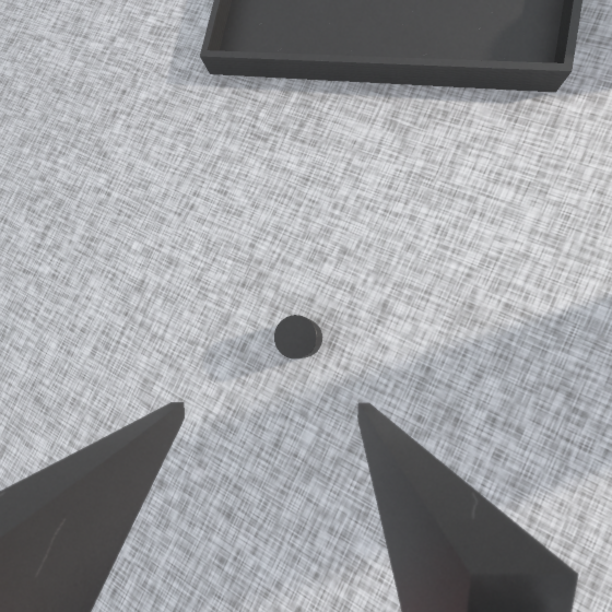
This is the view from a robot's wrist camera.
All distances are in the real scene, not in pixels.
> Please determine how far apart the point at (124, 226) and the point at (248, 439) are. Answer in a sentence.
A straight line from the point at (124, 226) to the point at (248, 439) would be 20.0 cm long.
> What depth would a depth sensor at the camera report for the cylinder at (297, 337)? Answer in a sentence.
Relative to the camera, the cylinder at (297, 337) sits at a depth of 20.7 cm.
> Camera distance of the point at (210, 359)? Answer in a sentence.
The camera is separated from the point at (210, 359) by 24.5 cm.
